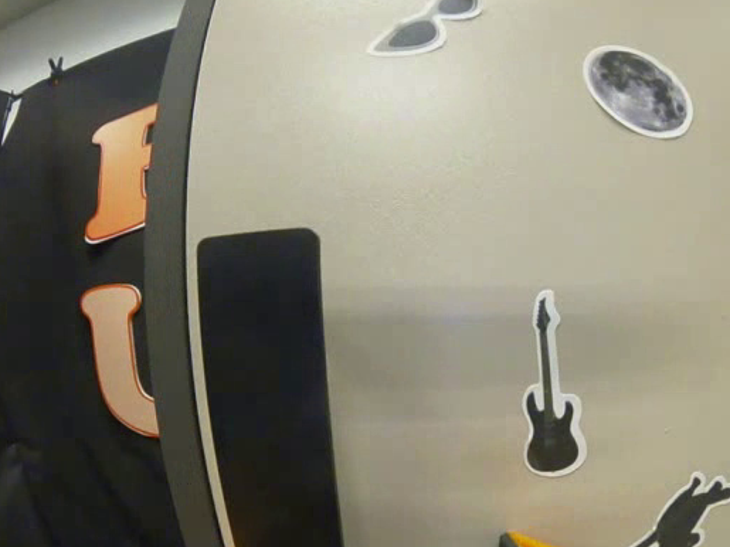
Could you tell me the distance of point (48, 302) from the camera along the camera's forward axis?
739 mm

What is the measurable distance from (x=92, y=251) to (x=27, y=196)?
0.27 meters

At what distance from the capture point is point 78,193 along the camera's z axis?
77.2 cm

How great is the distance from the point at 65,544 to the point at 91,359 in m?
0.46

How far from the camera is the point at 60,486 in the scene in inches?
26.33

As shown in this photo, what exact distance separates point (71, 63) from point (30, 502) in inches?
44.43

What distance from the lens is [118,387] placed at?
708mm

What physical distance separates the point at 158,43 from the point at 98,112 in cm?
21.5

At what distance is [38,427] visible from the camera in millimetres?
695

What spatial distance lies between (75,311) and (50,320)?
69mm

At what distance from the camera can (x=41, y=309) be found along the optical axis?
73.7 cm

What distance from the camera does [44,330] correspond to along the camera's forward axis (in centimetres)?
72.9

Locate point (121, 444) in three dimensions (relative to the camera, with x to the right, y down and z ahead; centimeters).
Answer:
(-44.1, 32.6, 69.3)

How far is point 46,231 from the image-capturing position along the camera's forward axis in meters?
0.76

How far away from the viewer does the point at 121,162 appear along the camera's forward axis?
77.2cm

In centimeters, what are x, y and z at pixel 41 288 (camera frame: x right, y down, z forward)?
(-62.2, 0.0, 74.4)

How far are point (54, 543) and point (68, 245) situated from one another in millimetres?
680

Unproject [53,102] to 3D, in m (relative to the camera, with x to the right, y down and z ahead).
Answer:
(-0.711, -0.497, 0.830)
